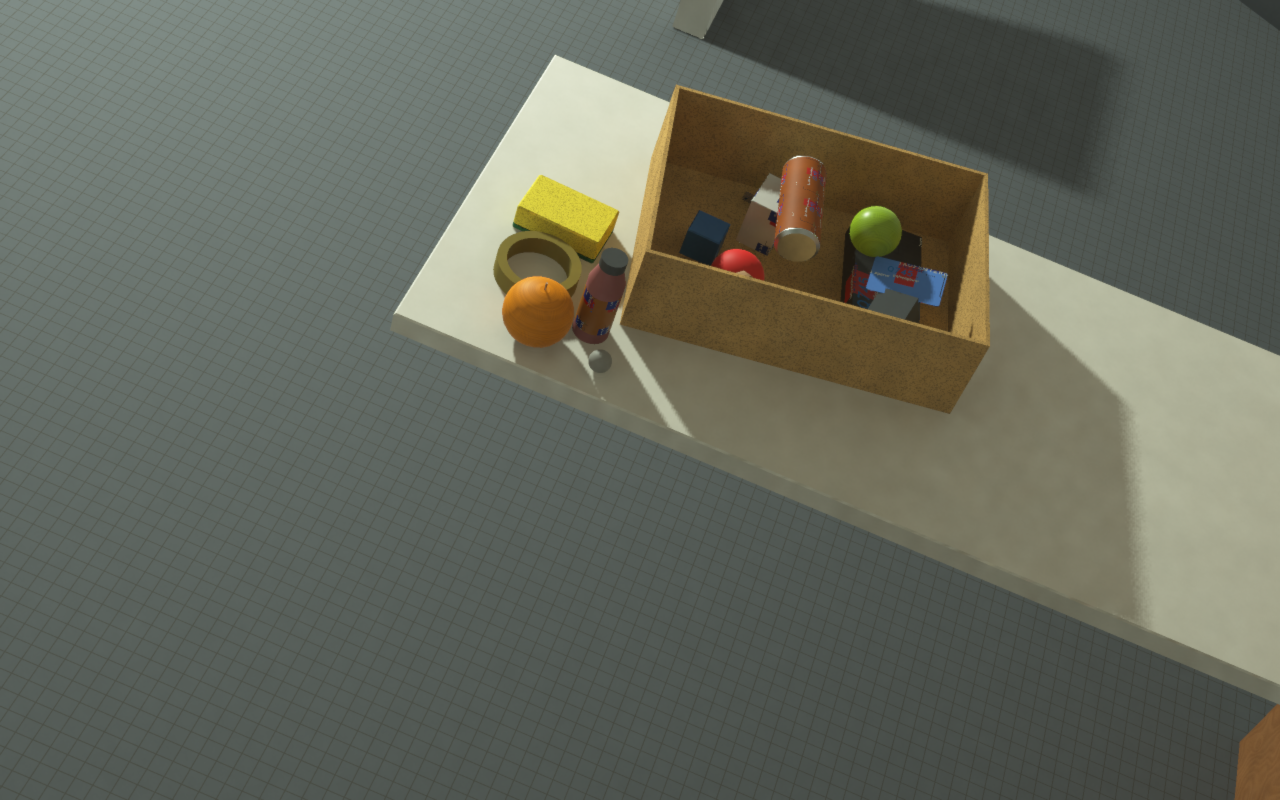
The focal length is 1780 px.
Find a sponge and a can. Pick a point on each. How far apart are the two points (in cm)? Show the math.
Sponge: pixel (566, 216), depth ≈ 208.0 cm
Can: pixel (800, 209), depth ≈ 205.8 cm
Difference across the image ≈ 27.1 cm
Depth difference = 208.0 - 205.8 = 2.2 cm
Total distance = √(difference across the image² + depth difference²) = √(27.1² + 2.2²) = 27.2 cm
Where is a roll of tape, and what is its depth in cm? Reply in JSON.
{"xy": [539, 246], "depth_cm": 207.0}
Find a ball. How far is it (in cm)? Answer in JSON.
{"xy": [600, 361], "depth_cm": 196.1}
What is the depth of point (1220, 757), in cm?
281.5
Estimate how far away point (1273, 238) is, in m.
3.739
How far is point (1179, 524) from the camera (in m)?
2.054
